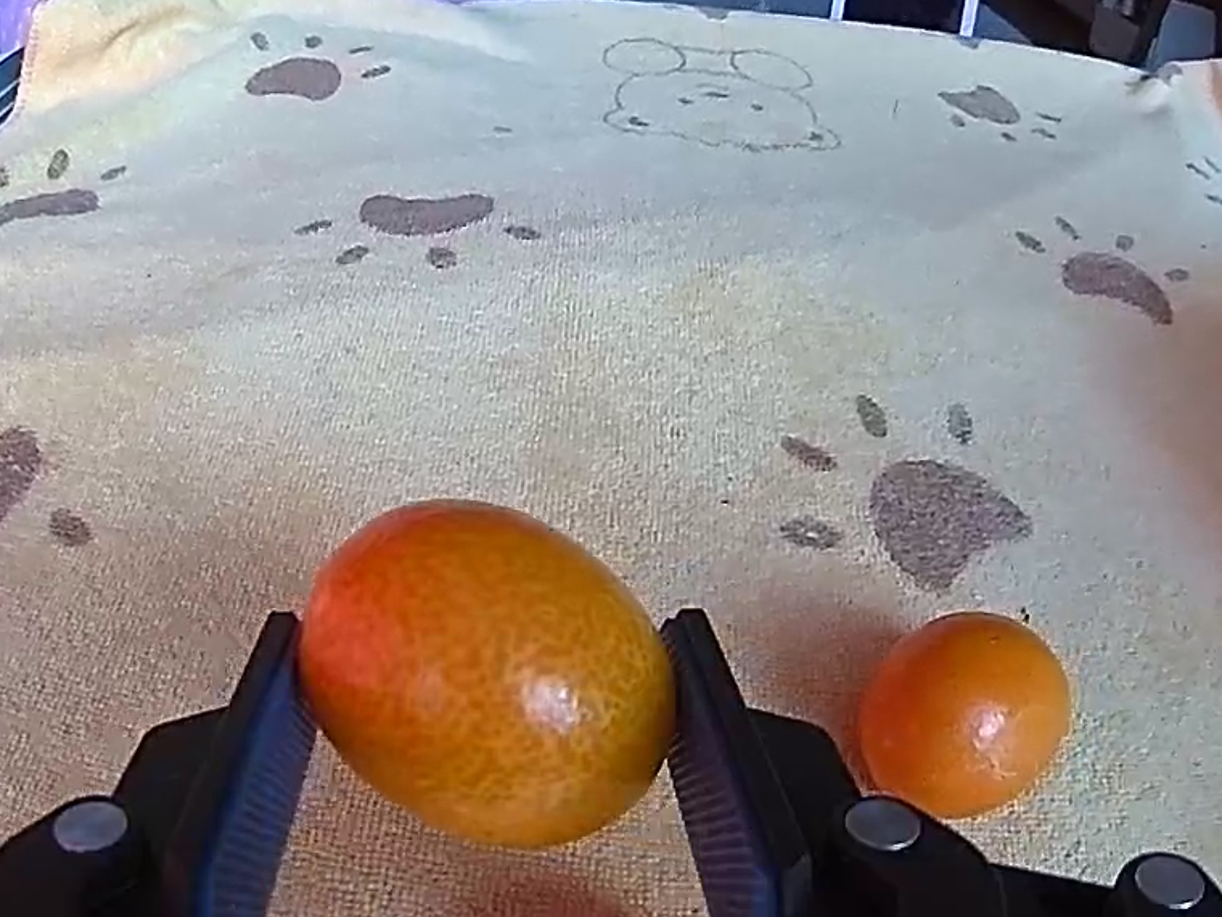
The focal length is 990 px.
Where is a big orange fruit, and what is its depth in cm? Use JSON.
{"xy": [481, 668], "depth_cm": 9.8}
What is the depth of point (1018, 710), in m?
0.15
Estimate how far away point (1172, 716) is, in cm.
17.2
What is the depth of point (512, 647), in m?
0.10
